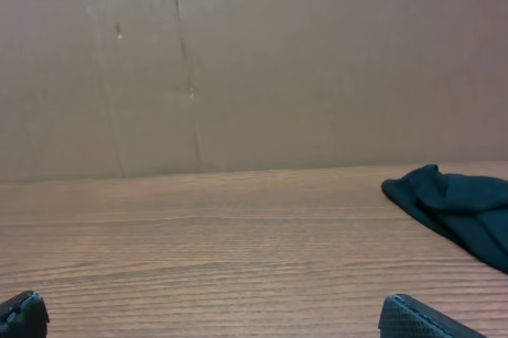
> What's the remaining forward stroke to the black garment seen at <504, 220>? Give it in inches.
About 9.8 in
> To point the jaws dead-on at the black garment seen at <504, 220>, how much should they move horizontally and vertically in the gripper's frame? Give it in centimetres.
Right 30.2 cm / down 12.0 cm
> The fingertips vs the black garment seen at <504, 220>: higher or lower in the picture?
Lower
